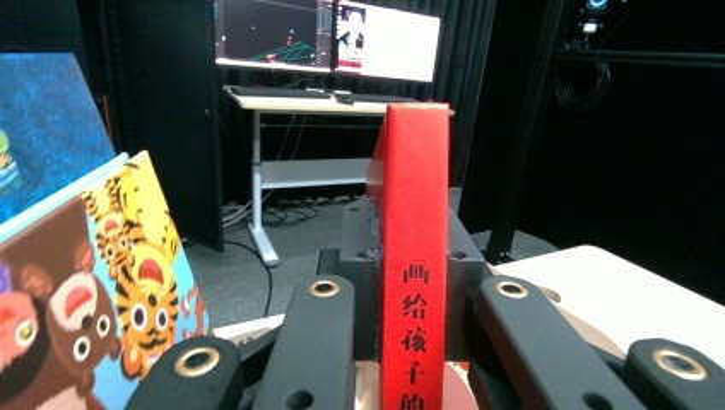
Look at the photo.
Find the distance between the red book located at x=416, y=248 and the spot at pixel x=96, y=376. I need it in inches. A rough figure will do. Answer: Around 4 inches, point to point.
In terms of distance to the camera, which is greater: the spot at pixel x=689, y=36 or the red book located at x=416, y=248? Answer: The farther one is the spot at pixel x=689, y=36.
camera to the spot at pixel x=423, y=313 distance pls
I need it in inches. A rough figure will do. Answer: Looks like 3 inches.
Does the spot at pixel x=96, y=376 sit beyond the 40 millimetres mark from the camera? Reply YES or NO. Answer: YES
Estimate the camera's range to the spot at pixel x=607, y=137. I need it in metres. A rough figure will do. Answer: The camera is 1.42 metres from the spot at pixel x=607, y=137.
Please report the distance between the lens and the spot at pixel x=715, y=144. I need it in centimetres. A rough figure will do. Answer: The camera is 113 centimetres from the spot at pixel x=715, y=144.
